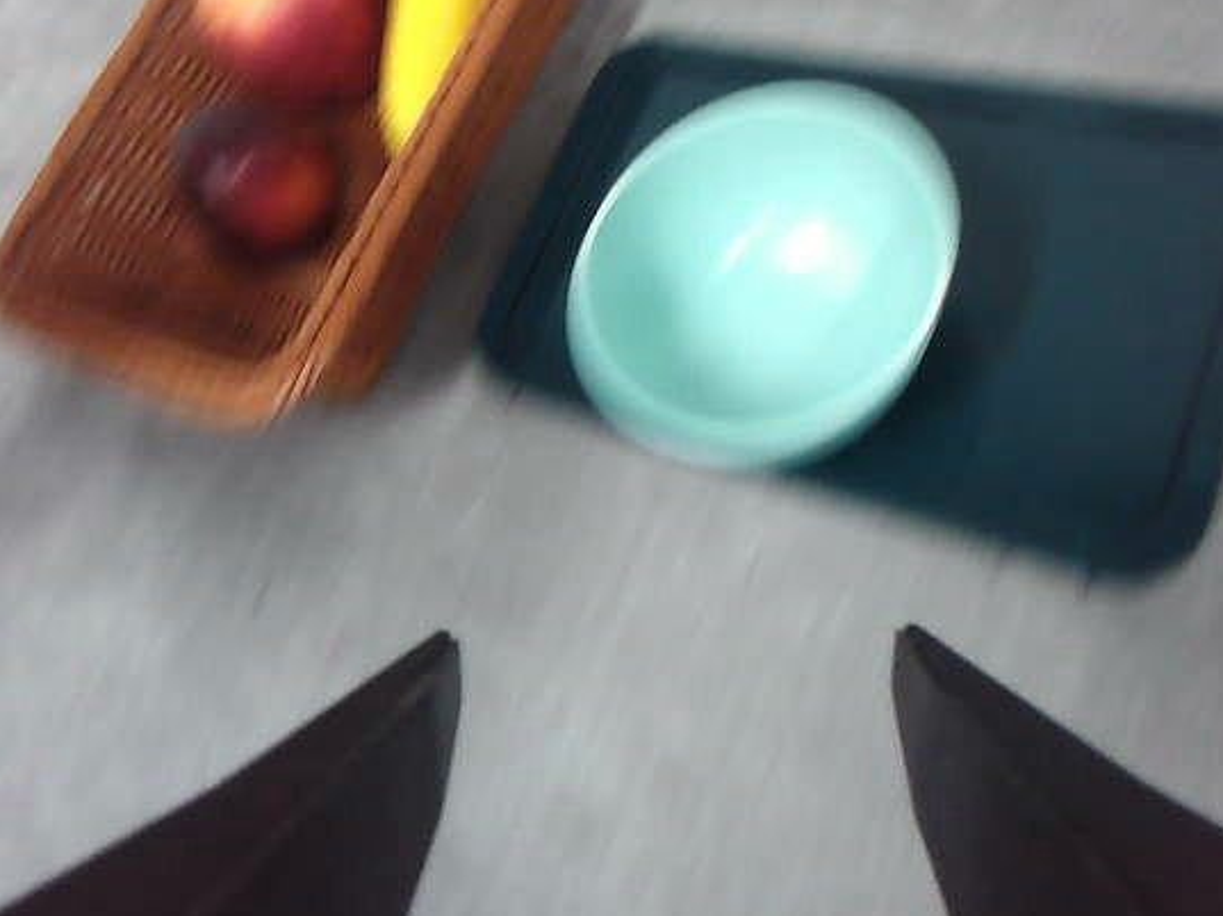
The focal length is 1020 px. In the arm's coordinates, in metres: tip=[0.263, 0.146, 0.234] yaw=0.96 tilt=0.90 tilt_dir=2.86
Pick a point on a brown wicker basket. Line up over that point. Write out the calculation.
Brown wicker basket: at (103, 270)
Where the gripper would land: (944, 820)
Error right in the picture ≈ -0.337 m
Error up in the picture ≈ 0.237 m
Picture right, in the arm's axes = (cos(yaw), sin(yaw)) = (cos(0.96), sin(0.96)) = (0.574, 0.819)
Picture up, in the arm's axes = (-sin(yaw), cos(yaw)) = (-0.819, 0.574)
Move = error right × picture right + error up × picture up = -0.337 × (0.574, 0.819) + 0.237 × (-0.819, 0.574) = (-0.388, -0.140) m
Target = tip + move = (0.263, 0.146) + (-0.388, -0.140) = (-0.125, 0.006) m
Distance to move = √((-0.388)² + (-0.140)²) = 0.412 m
Lined up to begin with (within 0.02 m)? 0.412 ≥ 0.02, so no
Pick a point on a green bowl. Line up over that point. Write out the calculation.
Green bowl: at (761, 272)
Where the gripper would land: (944, 820)
Error right in the picture ≈ -0.042 m
Error up in the picture ≈ 0.187 m
Picture right, in the arm's axes = (cos(yaw), sin(yaw)) = (cos(0.96), sin(0.96)) = (0.574, 0.819)
Picture up, in the arm's axes = (-sin(yaw), cos(yaw)) = (-0.819, 0.574)
Move = error right × picture right + error up × picture up = -0.042 × (0.574, 0.819) + 0.187 × (-0.819, 0.574) = (-0.177, 0.073) m
Target = tip + move = (0.263, 0.146) + (-0.177, 0.073) = (0.086, 0.219) m
Distance to move = √((-0.177)² + 0.073²) = 0.191 m
Lined up to begin with (within 0.02 m)? 0.191 ≥ 0.02, so no
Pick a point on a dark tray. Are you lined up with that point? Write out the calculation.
Dark tray: at (1066, 418)
Where the gripper would land: (944, 820)
Error right in the picture ≈ 0.052 m
Error up in the picture ≈ 0.117 m
Picture right, in the arm's axes = (cos(yaw), sin(yaw)) = (cos(0.96), sin(0.96)) = (0.574, 0.819)
Picture up, in the arm's axes = (-sin(yaw), cos(yaw)) = (-0.819, 0.574)
Move = error right × picture right + error up × picture up = 0.052 × (0.574, 0.819) + 0.117 × (-0.819, 0.574) = (-0.066, 0.110) m
Target = tip + move = (0.263, 0.146) + (-0.066, 0.110) = (0.197, 0.256) m
Distance to move = √((-0.066)² + 0.110²) = 0.128 m
Lined up (within 0.02 m)? 0.128 ≥ 0.02, so no
